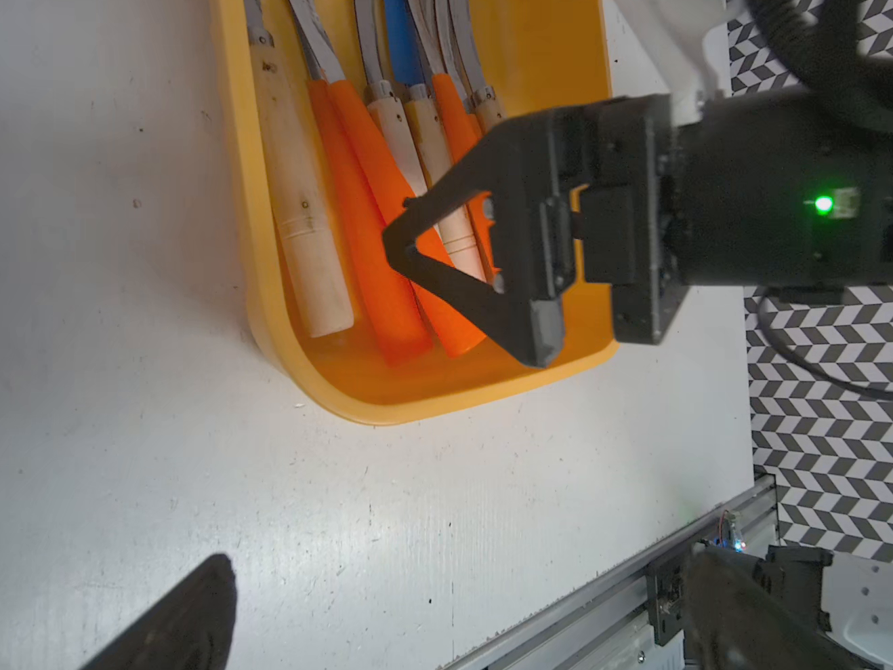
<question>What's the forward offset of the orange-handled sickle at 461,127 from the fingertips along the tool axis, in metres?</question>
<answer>Approx. 0.219 metres.</answer>
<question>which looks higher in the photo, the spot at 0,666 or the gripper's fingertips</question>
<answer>In the photo, the gripper's fingertips appear higher than the spot at 0,666.</answer>
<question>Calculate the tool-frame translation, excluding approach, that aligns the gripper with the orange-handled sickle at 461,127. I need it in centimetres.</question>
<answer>It's 2.1 centimetres right and 5.1 centimetres up in the gripper's frame.</answer>
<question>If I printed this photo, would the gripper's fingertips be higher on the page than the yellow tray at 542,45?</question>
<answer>No.</answer>
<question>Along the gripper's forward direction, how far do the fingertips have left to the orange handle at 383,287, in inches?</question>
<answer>It's 6.2 inches.</answer>
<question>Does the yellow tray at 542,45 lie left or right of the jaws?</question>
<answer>Looks like right.</answer>
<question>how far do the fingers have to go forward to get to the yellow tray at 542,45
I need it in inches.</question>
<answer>Approximately 11.9 inches.</answer>
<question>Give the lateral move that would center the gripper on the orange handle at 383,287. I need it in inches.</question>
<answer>0.9 inches left.</answer>
